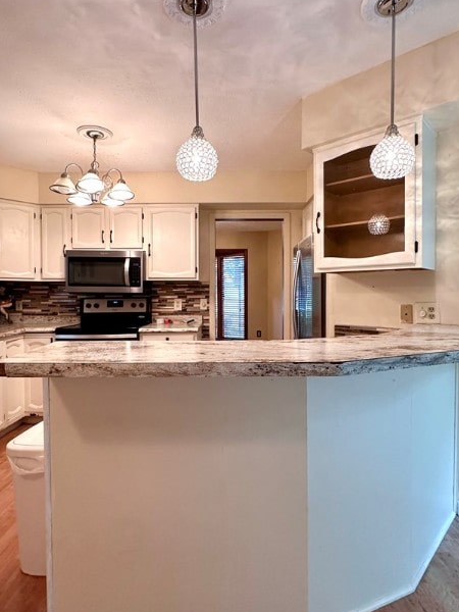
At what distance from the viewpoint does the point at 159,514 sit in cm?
125

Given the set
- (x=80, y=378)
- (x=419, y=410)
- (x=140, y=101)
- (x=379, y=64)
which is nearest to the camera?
(x=80, y=378)

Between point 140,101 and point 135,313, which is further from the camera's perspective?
point 135,313

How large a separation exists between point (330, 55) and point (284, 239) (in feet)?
7.24

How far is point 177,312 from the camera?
4.00 meters

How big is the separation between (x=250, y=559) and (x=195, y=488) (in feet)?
1.02

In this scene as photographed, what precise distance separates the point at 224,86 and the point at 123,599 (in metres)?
2.40

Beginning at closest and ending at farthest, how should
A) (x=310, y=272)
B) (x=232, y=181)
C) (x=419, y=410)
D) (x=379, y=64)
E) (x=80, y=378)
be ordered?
(x=80, y=378)
(x=419, y=410)
(x=379, y=64)
(x=310, y=272)
(x=232, y=181)

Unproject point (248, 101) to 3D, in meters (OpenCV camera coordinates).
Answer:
(0.12, -1.26, 2.23)

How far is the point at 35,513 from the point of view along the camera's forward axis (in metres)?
1.60

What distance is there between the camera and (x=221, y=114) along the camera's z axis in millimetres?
2400

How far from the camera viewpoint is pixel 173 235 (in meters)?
3.62

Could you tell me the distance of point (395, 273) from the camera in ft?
7.25

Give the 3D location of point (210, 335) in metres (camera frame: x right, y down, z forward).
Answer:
(-0.21, 0.32, 4.04)

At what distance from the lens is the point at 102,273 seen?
356cm

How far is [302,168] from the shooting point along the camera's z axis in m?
3.48

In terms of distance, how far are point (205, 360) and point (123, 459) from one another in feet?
1.74

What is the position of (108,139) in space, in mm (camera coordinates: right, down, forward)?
(-927, -1280, 2784)

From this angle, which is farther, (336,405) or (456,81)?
(456,81)

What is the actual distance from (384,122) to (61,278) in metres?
3.08

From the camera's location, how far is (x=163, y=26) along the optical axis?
1.57m

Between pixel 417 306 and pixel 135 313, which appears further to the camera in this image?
pixel 135 313

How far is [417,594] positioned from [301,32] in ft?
7.93
